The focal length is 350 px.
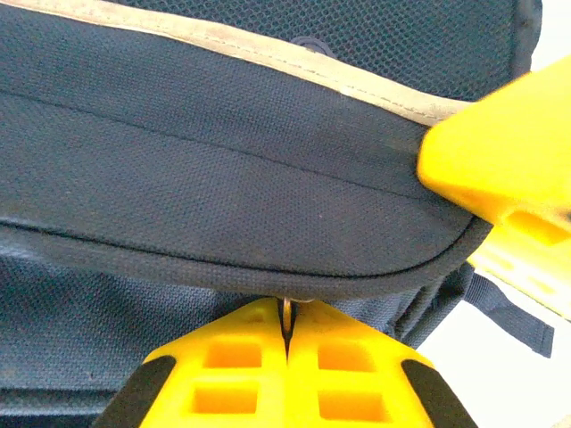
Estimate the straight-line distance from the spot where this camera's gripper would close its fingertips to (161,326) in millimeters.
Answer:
36

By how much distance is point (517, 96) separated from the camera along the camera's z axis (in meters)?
0.068

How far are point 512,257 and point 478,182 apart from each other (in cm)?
3.3

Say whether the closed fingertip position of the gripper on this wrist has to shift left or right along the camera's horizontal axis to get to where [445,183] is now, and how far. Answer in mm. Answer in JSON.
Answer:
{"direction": "right", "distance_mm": 35}

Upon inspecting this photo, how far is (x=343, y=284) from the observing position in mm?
71

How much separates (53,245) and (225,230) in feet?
0.101

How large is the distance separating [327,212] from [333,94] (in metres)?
0.034

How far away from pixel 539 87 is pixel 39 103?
0.104 metres

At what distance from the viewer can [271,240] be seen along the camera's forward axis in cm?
7.1

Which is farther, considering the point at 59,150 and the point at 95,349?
the point at 95,349

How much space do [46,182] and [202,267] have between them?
35 mm

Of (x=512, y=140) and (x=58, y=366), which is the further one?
(x=58, y=366)

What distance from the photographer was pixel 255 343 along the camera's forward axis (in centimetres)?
7.0

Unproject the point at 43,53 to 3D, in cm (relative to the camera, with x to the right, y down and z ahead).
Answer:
(-5.5, -3.6, 7.8)

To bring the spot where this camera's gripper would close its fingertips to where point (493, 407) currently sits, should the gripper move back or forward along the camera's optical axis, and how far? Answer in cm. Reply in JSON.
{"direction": "forward", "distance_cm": 14.4}

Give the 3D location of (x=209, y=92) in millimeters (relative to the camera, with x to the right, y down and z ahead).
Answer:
(-17, -28, 81)

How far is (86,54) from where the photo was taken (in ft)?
0.262

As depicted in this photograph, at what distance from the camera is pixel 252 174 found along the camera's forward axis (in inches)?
3.05

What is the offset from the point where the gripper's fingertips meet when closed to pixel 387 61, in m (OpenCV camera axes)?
(0.028, -0.072, 0.002)

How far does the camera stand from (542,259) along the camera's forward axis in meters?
0.079

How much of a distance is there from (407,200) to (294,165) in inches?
1.19

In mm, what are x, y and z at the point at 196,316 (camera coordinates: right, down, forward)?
(-25, 29, 99)

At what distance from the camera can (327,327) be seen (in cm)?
7.5

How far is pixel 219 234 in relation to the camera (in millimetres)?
69
